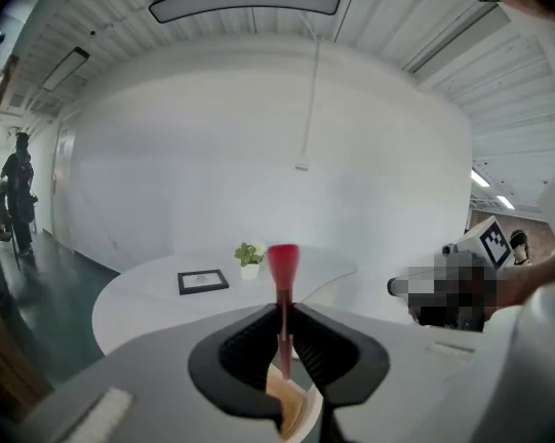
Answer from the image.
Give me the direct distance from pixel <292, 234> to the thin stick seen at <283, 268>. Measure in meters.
1.051 m
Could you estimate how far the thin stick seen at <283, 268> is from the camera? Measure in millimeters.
102 mm
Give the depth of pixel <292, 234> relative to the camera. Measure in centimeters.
114.6 cm
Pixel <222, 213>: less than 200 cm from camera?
yes
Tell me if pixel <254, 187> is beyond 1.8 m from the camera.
no
